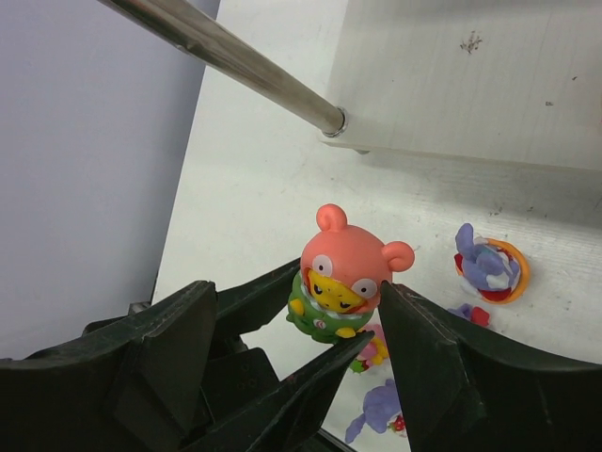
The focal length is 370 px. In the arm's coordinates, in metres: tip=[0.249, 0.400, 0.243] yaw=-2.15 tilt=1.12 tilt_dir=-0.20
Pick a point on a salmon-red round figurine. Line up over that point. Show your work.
Salmon-red round figurine: pixel (345, 261)
Spot straight below the gripper: (451, 270)
Offset right in the picture ≈ 0.015 m (measured in the arm's xy plane; from this camera angle, the point appears left of the landing spot)
Offset up in the picture ≈ 0.004 m
Picture right, in the arm's axes = (cos(yaw), sin(yaw)) = (cos(-2.15), sin(-2.15)) = (-0.547, -0.837)
Picture up, in the arm's axes = (-sin(yaw), cos(yaw)) = (0.837, -0.547)
Move = offset right × picture right + offset up × picture up = 0.015 × (-0.547, -0.837) + 0.004 × (0.837, -0.547) = (-0.005, -0.015) m
Target = tip + move = (0.249, 0.400) + (-0.005, -0.015) = (0.244, 0.385) m
Length of the move = √((-0.005)² + (-0.015)²) = 0.016 m
Lined up before moving (within 0.02 m)? 0.016 < 0.02, so yes
